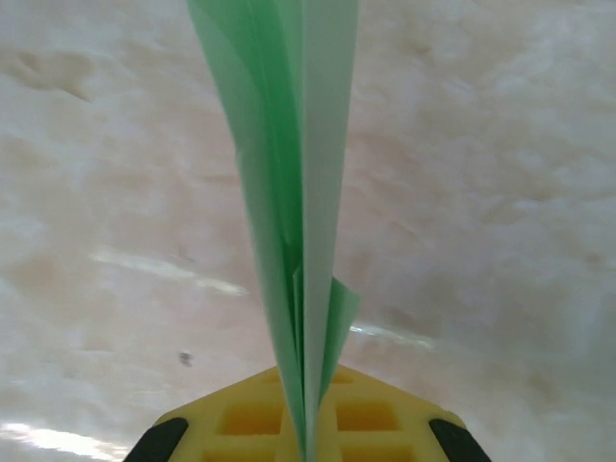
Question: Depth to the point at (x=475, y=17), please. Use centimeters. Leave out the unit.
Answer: 24.7

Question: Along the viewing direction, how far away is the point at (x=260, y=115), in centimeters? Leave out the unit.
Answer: 22.0

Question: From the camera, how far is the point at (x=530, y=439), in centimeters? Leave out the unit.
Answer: 21.1

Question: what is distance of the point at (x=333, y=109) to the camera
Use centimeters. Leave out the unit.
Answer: 22.8

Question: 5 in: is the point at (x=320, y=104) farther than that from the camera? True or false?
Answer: true

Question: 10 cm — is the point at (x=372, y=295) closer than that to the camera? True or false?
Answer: false

